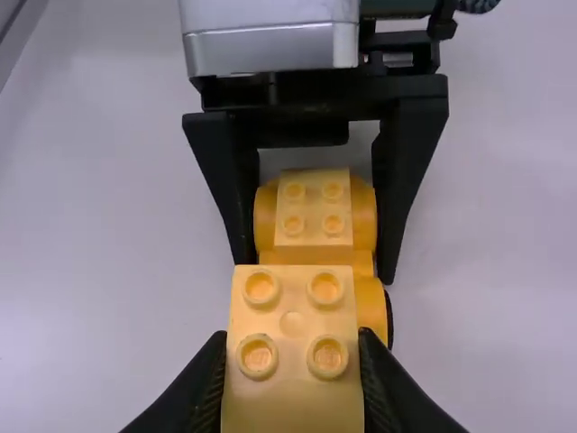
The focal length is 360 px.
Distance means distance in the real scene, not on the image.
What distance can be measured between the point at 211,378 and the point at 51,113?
0.877 ft

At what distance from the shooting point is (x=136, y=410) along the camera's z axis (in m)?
0.15

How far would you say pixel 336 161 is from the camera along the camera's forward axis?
0.21 m

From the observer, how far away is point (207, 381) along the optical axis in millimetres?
68

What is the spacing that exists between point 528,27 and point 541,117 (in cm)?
9.0

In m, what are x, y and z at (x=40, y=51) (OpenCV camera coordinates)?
(-0.210, -0.142, 0.295)

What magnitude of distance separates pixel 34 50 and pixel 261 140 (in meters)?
0.25

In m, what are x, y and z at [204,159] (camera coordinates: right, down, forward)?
(-0.035, -0.025, 0.143)

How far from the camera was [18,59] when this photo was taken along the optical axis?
0.29 meters

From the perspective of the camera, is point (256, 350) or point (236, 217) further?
point (236, 217)

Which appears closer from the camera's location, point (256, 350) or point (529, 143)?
point (256, 350)

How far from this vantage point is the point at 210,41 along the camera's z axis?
10.1 centimetres

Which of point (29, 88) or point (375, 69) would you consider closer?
point (375, 69)

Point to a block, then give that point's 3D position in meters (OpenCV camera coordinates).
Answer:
(292, 352), at (0.001, 0.031, 0.084)

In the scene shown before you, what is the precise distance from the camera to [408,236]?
0.597 ft

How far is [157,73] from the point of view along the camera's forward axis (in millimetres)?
266

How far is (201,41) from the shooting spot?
0.10 meters

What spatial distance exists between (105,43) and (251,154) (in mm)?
209
